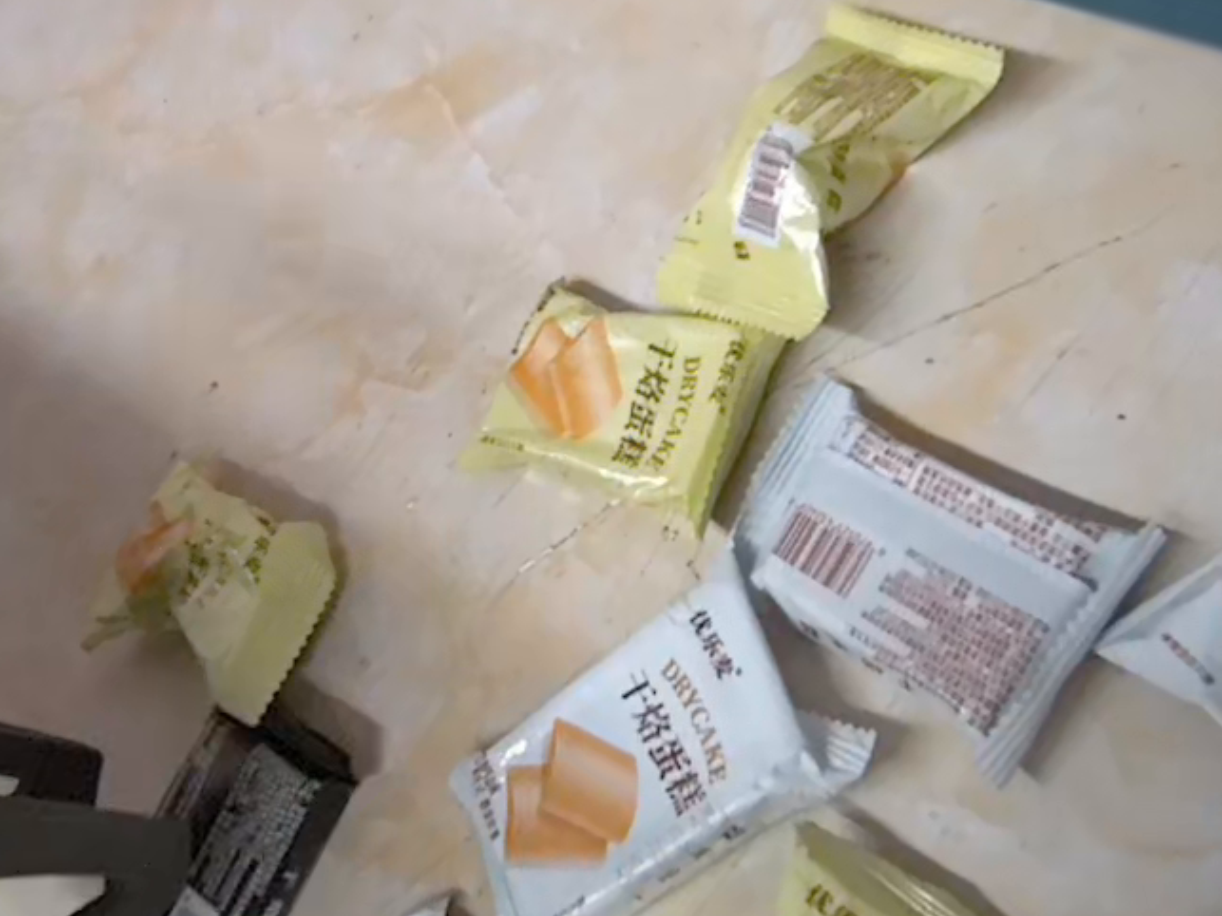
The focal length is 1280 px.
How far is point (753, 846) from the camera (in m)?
0.266
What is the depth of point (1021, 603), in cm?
24.5
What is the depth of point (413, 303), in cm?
36.6
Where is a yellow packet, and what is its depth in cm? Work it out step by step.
Pixel: (888, 84)
Opposite edges: (711, 315), (922, 26)
Size in pixels = √((922 - 711)² + (315 - 26)²) = 358 px
True size ≈ 8.1 cm
Depth = focal length × true size / size in pixels = 1280 × 8.1 / 358 = 29.0 cm
